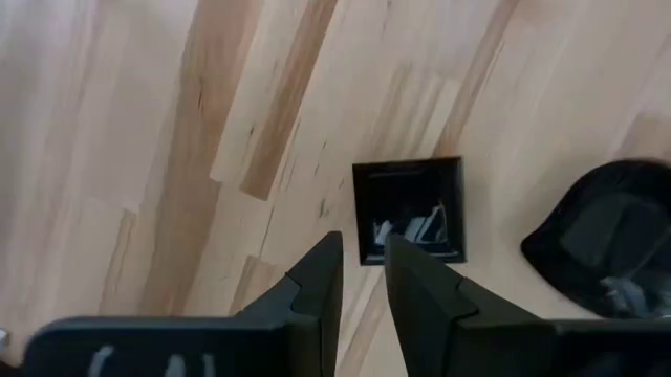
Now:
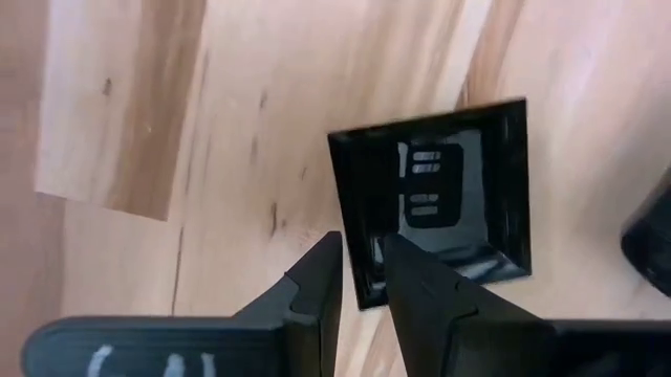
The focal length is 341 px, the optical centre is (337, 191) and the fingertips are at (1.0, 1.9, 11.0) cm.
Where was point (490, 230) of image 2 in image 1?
[448, 233]
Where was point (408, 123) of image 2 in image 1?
[400, 163]
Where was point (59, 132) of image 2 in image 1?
[226, 150]
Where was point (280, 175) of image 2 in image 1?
[328, 185]
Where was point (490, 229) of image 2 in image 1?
[448, 233]
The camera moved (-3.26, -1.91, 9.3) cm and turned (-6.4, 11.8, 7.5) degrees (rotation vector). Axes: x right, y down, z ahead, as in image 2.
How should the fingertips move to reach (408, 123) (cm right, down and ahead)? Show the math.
Match in image 1: (400, 163)
Lens distortion: small
Without the rotation = (400, 163) rotated by (6.4, -11.8, -7.5) degrees = (323, 121)
Shift in x = 323 - 408 = -85 px
Pixels from centre = 323 - 337 = -14 px
Depth = (focal length * move right - pixels from centre * move ahead) / shift = (341 * (-3.26) - (-14) * 9.3) / (-85) = (-1111.66 - (-130.2)) / (-85) = -981.46 / (-85) = 11.5 cm
Right of the camera = (x - centre x) * depth / focal length = (408 - 337) * 11.5 / 341 = 2.4 cm
Down from the camera = (y - centre y) * depth / focal length = (123 - 191) * 11.5 / 341 = -2.3 cm
Offset = (right, down, depth) - fingertips = (2.4, -2.3, 11.5) - (1.0, 1.9, 11.0) = (1.4, -4.2, 0.5) cm
If I closed now, would that point be between the fingertips? no
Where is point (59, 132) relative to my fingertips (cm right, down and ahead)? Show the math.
Match in image 1: (226, 150)
Lens distortion: small
Without the rotation = (226, 150) rotated by (6.4, -11.8, -7.5) degrees = (131, 126)
Shift in x = 131 - 59 = 72 px
Pixels from centre = 131 - 337 = -206 px
Depth = (focal length * move right - pixels from centre * move ahead) / shift = (341 * (-3.26) - (-206) * 9.3) / 72 = (-1111.66 - (-1915.8)) / 72 = 804.14 / 72 = 11.2 cm
Right of the camera: about -9.3 cm
Down from the camera: about -2.0 cm
Offset = (right, down, depth) - fingertips = (-9.3, -2.0, 11.2) - (1.0, 1.9, 11.0) = (-10.3, -3.9, 0.2) cm
If I closed now, would that point be between the fingertips? no
